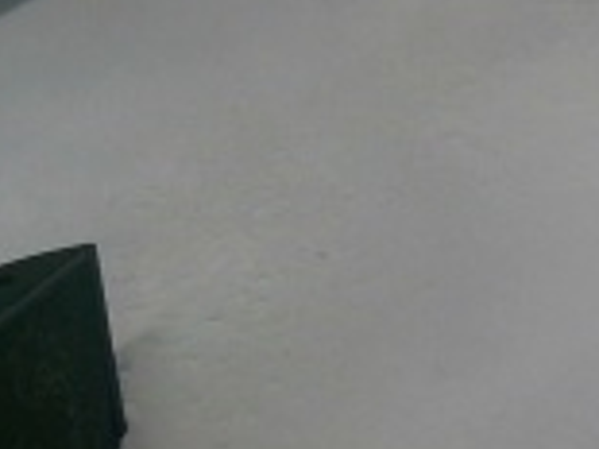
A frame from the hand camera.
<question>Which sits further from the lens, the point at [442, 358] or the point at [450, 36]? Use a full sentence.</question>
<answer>Depth comparison of the point at [450, 36] and the point at [442, 358]: the farther is the point at [450, 36].</answer>
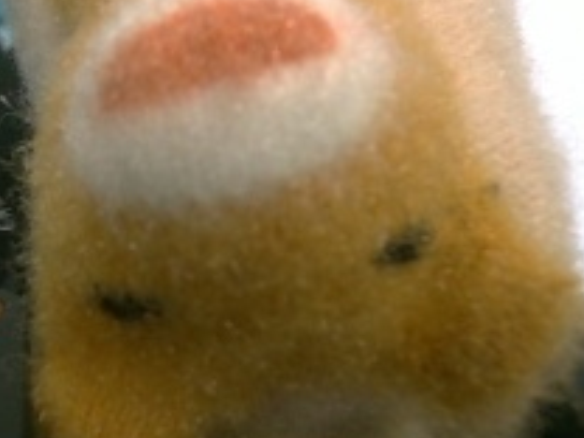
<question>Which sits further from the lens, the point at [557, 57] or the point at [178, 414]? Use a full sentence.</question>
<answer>Depth comparison of the point at [178, 414] and the point at [557, 57]: the farther is the point at [557, 57].</answer>
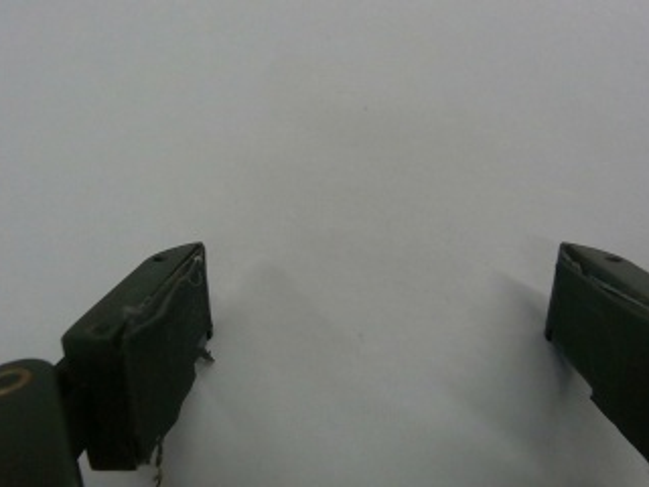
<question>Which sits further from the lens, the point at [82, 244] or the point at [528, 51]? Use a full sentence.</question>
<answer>Depth comparison of the point at [528, 51] and the point at [82, 244]: the farther is the point at [528, 51].</answer>
